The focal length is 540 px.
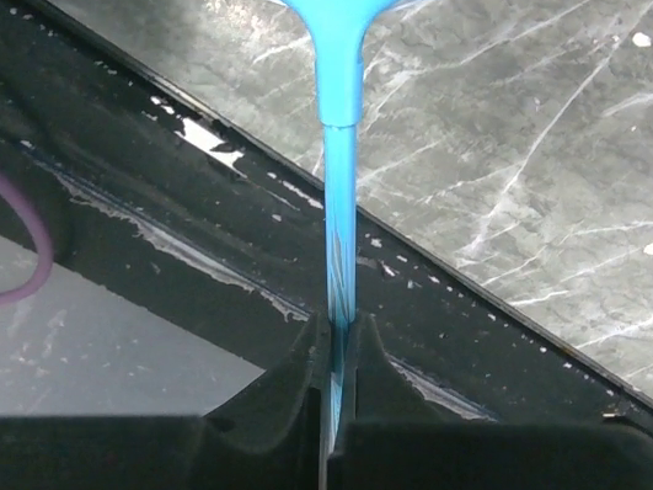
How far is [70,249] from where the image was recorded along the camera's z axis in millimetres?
296

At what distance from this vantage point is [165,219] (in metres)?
0.282

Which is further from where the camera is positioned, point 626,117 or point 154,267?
point 154,267

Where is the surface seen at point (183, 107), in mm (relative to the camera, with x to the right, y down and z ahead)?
(-65, -62, 250)

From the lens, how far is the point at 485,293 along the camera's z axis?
288 mm

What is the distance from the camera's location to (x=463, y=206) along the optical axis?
260mm

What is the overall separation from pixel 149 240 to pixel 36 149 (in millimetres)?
67

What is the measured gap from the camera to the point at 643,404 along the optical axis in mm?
323

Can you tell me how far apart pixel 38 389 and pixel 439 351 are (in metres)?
0.267

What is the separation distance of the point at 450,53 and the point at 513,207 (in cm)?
8.2

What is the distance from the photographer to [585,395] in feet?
1.049

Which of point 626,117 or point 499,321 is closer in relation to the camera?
point 626,117

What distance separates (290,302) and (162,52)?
14.1 cm

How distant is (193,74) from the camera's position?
0.790 feet

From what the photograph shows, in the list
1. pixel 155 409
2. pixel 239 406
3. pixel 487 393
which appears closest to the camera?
pixel 239 406

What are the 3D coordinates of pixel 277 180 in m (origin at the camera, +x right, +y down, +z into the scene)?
(-0.023, -0.031, 0.264)

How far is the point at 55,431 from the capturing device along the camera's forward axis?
0.112ft

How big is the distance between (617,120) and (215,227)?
19.9 cm

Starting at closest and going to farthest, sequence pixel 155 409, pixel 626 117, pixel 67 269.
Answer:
pixel 626 117
pixel 67 269
pixel 155 409

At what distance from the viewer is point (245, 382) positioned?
13.41 inches

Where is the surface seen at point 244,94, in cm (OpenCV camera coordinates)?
(-3.6, -6.7, 24.3)

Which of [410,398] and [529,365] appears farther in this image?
[529,365]

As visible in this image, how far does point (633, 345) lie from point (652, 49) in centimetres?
16.9
